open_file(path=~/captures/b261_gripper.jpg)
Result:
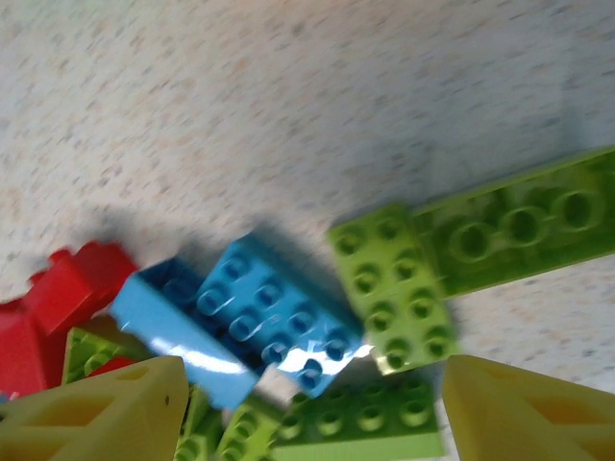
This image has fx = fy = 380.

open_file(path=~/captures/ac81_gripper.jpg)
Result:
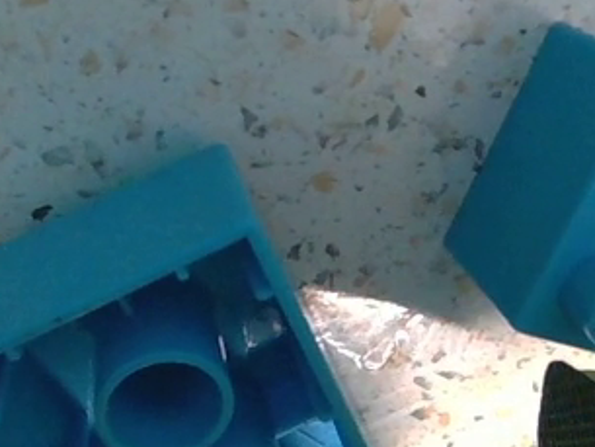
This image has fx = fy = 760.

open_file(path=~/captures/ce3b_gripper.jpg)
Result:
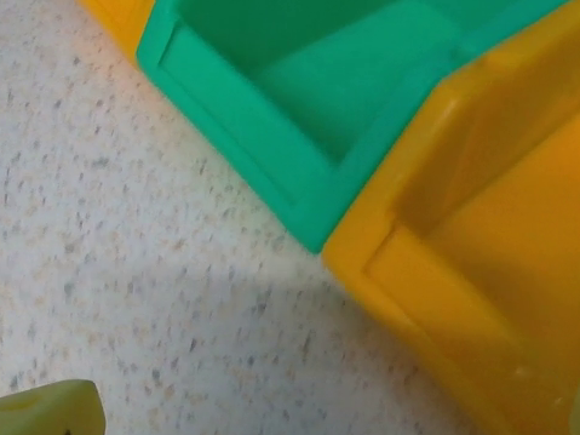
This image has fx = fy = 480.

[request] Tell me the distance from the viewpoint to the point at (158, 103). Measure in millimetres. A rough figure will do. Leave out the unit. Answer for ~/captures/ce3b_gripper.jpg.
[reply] 239
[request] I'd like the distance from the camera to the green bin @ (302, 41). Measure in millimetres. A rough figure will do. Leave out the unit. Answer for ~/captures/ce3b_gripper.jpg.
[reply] 246
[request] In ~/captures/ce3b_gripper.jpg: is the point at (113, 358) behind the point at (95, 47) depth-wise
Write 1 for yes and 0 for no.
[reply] 0
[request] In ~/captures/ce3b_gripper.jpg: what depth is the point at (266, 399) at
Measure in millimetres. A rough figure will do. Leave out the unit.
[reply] 161
